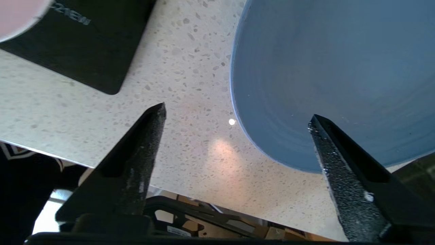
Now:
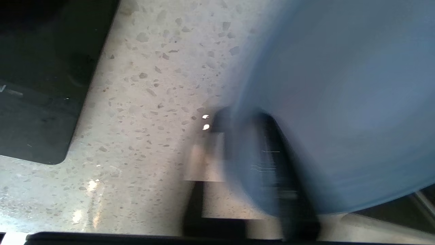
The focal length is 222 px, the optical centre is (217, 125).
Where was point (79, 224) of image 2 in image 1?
hidden
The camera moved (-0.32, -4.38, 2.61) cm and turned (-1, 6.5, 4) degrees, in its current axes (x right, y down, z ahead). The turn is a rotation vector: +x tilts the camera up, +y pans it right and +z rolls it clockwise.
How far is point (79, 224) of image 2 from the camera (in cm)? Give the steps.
Match in image 1: hidden, so can't triangulate
Estimated depth ≈ 18.2 cm
